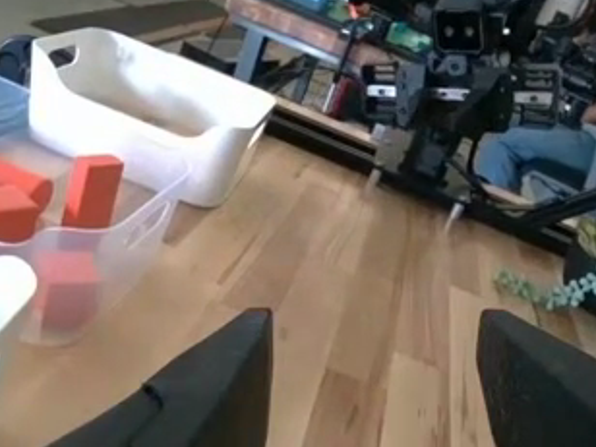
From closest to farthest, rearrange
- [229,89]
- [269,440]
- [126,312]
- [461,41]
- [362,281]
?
1. [269,440]
2. [126,312]
3. [362,281]
4. [461,41]
5. [229,89]

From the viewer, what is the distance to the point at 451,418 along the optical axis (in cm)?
40.5

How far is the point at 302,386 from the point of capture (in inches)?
15.24

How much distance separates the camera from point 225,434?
7.1cm

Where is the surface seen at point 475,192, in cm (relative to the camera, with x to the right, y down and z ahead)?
(22.3, -3.9, 77.7)

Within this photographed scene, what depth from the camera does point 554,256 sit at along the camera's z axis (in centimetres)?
74.8

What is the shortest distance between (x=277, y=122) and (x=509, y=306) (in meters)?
0.370

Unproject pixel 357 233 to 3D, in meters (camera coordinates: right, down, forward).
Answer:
(0.059, 0.010, 0.616)

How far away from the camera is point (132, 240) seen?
1.158 ft

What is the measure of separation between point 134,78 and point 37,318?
0.377m

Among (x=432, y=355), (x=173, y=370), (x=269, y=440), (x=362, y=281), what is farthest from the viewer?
(x=362, y=281)

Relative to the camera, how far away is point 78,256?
12.48 inches

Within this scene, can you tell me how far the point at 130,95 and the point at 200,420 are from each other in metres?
0.636

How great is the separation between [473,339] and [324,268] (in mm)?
136

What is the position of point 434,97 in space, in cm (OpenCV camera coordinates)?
(13.2, -12.1, 60.0)

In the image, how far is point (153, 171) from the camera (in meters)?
0.545

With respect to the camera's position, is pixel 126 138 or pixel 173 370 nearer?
pixel 173 370

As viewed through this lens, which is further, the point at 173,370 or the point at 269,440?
the point at 269,440

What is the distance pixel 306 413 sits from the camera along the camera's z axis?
0.367m

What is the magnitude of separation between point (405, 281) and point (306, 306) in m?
0.127

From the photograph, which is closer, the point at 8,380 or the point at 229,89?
the point at 8,380

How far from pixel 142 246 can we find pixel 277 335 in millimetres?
110

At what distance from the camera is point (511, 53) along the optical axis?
0.583 metres
